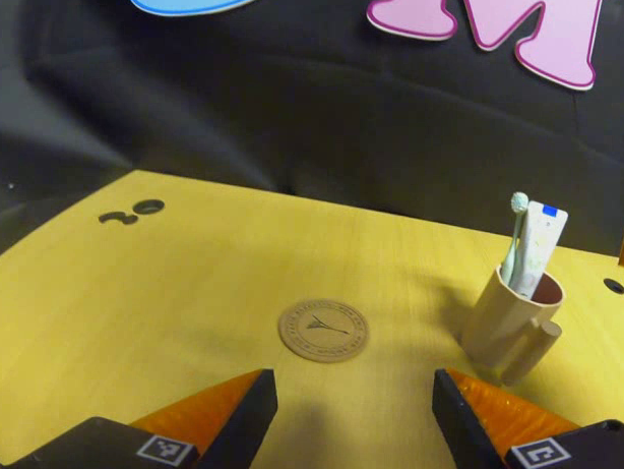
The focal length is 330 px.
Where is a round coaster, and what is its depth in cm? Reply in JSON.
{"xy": [321, 325], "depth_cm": 30.9}
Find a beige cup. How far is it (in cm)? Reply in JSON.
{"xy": [510, 333], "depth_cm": 25.4}
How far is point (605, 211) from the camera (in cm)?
52.6
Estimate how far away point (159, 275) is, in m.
0.319
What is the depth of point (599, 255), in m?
0.601
